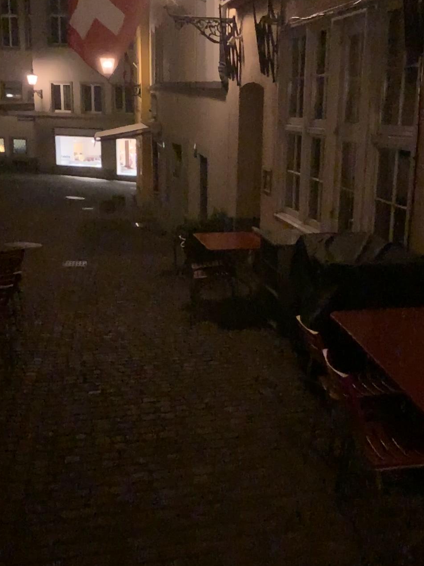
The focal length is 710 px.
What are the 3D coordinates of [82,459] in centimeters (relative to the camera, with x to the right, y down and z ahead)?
(-69, 94, 386)

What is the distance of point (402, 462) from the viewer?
270 cm

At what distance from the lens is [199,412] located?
454 cm

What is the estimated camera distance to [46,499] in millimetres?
3420

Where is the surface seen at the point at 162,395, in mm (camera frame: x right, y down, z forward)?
(-333, 766, 4860)

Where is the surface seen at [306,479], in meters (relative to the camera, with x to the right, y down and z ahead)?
(0.47, 0.98, 3.56)

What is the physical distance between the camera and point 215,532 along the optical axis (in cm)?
305

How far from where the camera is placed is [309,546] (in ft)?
9.58

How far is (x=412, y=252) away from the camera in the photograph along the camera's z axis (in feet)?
15.7

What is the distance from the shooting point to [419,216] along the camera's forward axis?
470 cm

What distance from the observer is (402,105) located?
4.81 meters

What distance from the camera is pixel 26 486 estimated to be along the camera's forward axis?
3559 millimetres
